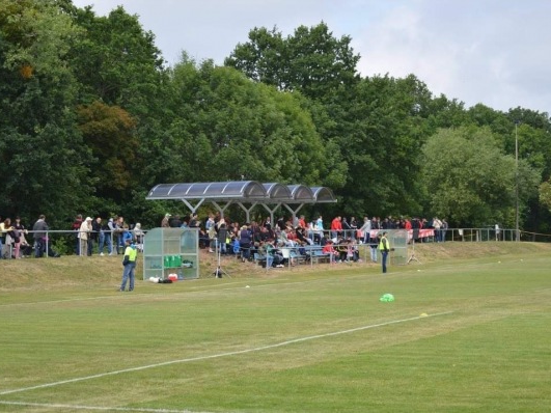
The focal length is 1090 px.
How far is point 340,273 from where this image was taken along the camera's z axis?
53.8 metres

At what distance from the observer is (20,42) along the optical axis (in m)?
59.0

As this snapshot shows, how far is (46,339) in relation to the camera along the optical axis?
21.8 m

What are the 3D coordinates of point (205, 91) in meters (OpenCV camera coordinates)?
(-4.98, -8.22, 78.40)

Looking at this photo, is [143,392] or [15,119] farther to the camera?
[15,119]

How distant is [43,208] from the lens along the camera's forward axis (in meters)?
60.5

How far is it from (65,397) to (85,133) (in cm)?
5935

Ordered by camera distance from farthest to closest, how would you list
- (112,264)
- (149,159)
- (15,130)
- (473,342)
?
(149,159), (15,130), (112,264), (473,342)

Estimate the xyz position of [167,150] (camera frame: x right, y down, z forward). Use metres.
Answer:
(-7.37, -3.79, 74.62)

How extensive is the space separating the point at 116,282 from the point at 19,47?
61.5ft

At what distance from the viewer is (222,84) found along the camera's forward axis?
258ft

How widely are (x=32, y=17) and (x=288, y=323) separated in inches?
1498

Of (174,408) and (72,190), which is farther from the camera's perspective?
(72,190)

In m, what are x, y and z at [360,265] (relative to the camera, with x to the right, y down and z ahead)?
(4.71, 3.25, 60.61)

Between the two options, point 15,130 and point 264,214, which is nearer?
point 15,130

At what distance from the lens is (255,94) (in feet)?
260

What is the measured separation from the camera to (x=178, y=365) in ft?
57.2

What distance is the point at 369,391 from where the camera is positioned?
14.6 m

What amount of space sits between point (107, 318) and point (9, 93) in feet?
114

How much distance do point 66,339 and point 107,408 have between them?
854cm

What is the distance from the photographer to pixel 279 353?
748 inches

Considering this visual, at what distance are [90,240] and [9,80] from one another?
1445 centimetres

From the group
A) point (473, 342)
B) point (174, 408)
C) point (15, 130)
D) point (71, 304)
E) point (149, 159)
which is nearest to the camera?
point (174, 408)
